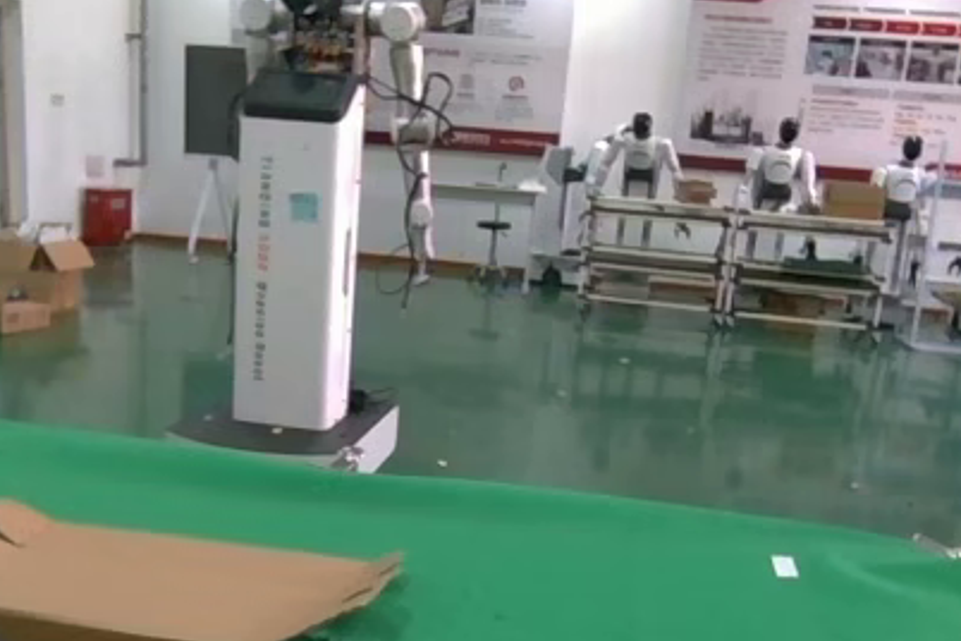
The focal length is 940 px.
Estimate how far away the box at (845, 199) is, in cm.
592.7
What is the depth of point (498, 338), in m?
5.153
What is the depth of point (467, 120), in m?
6.680
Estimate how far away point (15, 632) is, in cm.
45.7
